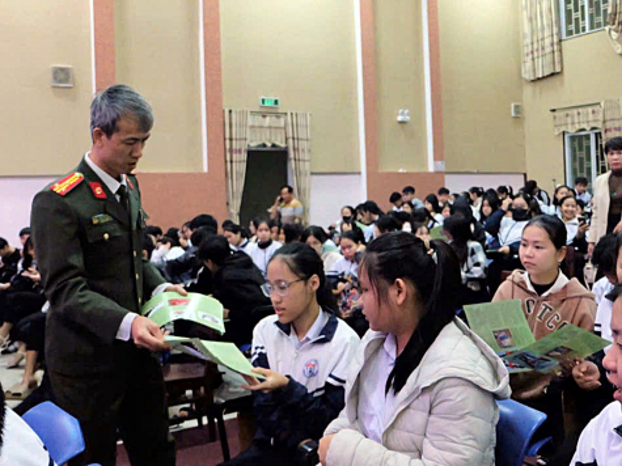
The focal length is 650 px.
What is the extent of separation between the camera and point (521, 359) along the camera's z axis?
2.08m

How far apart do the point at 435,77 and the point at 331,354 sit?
1137 centimetres

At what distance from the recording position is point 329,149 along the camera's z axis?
12017mm

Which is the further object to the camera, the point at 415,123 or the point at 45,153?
the point at 415,123

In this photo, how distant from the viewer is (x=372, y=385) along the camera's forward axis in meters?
1.75

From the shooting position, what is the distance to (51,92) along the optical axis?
380 inches

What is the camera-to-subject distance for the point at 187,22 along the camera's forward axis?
10.7m

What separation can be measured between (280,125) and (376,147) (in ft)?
6.48

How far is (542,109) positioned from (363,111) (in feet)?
13.6

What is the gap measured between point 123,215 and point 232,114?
9228 mm

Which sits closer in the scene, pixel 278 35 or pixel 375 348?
pixel 375 348

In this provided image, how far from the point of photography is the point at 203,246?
4.41 metres

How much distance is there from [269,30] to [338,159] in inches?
102

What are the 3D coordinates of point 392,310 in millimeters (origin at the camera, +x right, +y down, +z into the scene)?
(210, 201, 1677)

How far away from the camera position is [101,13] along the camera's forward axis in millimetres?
9836

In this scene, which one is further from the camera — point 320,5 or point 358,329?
point 320,5

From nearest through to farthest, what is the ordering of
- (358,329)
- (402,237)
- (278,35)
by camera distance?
(402,237), (358,329), (278,35)

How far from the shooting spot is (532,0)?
13.3 meters

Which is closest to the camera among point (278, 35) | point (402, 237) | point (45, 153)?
point (402, 237)

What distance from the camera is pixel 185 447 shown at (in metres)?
3.72

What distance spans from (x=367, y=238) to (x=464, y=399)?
261 inches

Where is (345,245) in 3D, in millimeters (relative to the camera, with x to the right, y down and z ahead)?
(287, 105, 5470)

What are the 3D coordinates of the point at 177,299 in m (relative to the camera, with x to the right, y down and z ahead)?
(-0.41, 0.20, 2.00)
